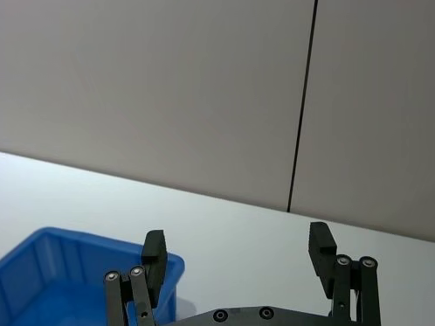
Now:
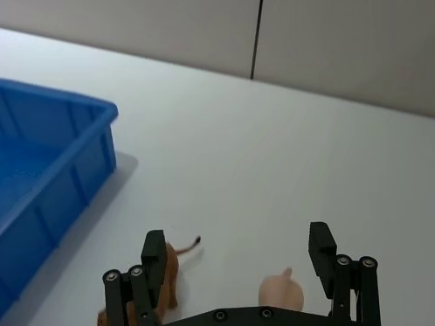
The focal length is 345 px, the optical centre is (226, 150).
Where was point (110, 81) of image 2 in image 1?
[160, 217]
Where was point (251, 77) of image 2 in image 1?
[288, 209]
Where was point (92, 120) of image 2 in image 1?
hidden
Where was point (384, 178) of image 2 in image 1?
out of view
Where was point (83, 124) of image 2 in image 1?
hidden
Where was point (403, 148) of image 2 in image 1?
out of view
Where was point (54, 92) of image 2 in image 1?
[125, 244]
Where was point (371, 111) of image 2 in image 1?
[408, 243]
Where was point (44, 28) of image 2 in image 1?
[96, 163]
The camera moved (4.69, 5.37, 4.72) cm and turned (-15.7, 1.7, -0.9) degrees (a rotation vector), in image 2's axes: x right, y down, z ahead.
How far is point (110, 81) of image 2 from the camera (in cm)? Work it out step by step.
Same point in image 1: (160, 217)
Lens distortion: small
With the camera's turn undone = (160, 217) rotated by (15.7, -1.7, 0.9) degrees = (150, 121)
Shift in x = 150 − 110 = 40 px
Pixels from centre = 150 − 226 = -76 px
Depth = (focal length × move right − pixels from centre × move ahead) ÷ shift = (345 × 4.69 − (-76) × 4.72) ÷ 40 = (1618.05 − (-358.72)) ÷ 40 = 1976.77 ÷ 40 = 49.4 cm
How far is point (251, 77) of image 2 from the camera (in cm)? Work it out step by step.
Same point in image 1: (288, 209)
Lens distortion: small
With the camera's turn undone = (288, 209) rotated by (15.7, -1.7, 0.9) degrees = (277, 115)
Shift in y = 115 − 77 = 38 px
Pixels from centre = 115 − 150 = -35 px
Depth = (focal length × move down − pixels from centre × move ahead) ÷ shift = (345 × 5.37 − (-35) × 4.72) ÷ 38 = (1852.65 − (-165.2)) ÷ 38 = 2017.85 ÷ 38 = 53.1 cm
